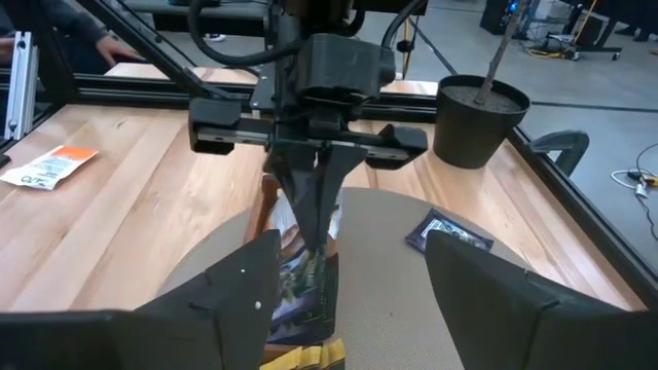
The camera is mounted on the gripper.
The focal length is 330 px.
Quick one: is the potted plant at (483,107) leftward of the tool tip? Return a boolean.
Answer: False
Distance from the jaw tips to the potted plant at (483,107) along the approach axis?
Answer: 0.350 m.
